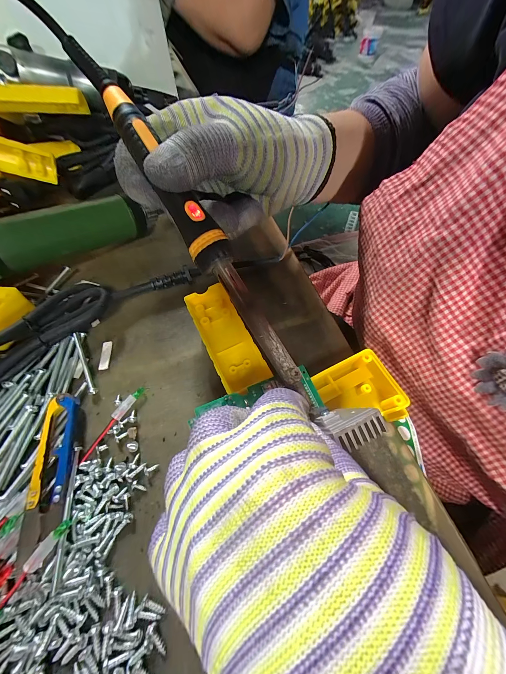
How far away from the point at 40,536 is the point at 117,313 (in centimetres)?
15.8

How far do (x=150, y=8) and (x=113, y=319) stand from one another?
35.6cm

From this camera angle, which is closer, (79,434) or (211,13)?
(79,434)

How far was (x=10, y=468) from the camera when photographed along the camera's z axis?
0.162 m

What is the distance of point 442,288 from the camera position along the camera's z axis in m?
0.154

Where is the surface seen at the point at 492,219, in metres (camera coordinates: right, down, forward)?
(0.131, -0.064, 0.136)

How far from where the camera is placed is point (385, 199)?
18.3 centimetres

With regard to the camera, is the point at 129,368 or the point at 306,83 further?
the point at 306,83

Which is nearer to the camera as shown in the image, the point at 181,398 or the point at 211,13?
the point at 181,398

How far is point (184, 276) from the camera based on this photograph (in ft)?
0.756

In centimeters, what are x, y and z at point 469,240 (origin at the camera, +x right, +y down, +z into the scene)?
(12.3, -5.5, 14.1)

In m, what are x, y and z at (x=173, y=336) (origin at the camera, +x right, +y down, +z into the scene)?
(-0.069, 0.000, 0.214)

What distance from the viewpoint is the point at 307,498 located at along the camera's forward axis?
0.087 m

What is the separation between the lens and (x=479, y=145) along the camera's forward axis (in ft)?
0.459

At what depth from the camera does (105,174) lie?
0.967 feet

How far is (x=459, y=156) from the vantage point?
0.147m

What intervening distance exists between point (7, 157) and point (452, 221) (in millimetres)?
373

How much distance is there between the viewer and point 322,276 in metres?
0.404

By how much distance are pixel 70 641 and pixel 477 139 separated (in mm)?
346

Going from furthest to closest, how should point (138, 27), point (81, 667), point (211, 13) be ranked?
point (211, 13) → point (138, 27) → point (81, 667)

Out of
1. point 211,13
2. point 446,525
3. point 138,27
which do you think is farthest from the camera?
point 211,13

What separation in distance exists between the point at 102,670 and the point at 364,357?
221 millimetres

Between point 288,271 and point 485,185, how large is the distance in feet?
0.489
